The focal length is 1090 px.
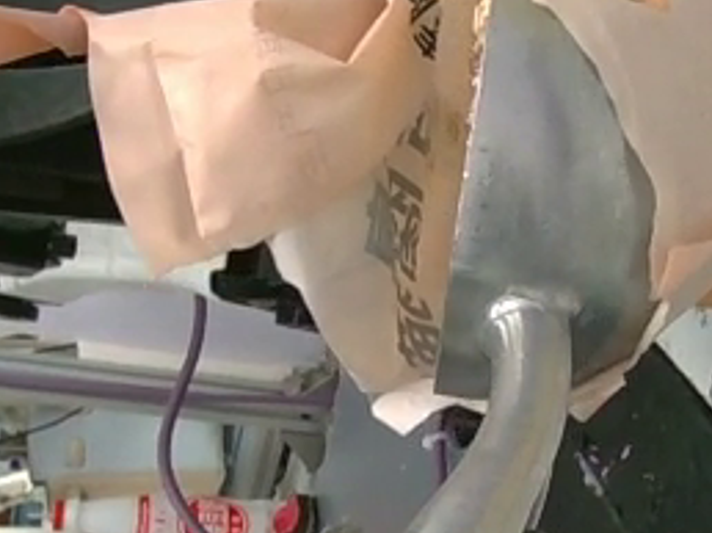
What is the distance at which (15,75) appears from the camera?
0.966ft

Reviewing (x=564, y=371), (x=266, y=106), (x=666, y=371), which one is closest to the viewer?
(x=564, y=371)

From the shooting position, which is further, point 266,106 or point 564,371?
point 266,106

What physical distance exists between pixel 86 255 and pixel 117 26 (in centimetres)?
38.2

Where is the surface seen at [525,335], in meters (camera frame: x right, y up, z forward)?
(0.026, -0.011, 0.164)

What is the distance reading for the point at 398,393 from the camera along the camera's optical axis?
0.790 feet

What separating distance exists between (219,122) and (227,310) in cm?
68.9

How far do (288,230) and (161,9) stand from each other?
55 millimetres

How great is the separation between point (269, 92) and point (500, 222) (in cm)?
8.5

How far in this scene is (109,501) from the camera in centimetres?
95.5

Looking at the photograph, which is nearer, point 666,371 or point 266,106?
point 266,106

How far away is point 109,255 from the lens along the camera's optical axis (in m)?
0.611

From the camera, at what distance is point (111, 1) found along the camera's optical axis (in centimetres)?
29.3

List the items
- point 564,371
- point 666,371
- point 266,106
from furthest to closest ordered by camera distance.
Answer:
point 666,371
point 266,106
point 564,371

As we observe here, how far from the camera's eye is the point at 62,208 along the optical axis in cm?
32.8

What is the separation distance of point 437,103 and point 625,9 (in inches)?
3.21

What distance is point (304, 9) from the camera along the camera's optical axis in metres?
0.250

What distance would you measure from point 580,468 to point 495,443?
13.75 inches

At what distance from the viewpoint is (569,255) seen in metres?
0.169

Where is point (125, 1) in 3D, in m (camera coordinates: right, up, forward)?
(-0.058, 0.066, 0.292)

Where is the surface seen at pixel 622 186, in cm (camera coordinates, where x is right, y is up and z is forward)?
(4.2, 1.2, 17.1)

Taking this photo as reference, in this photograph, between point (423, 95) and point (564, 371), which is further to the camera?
point (423, 95)

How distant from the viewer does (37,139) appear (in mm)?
295
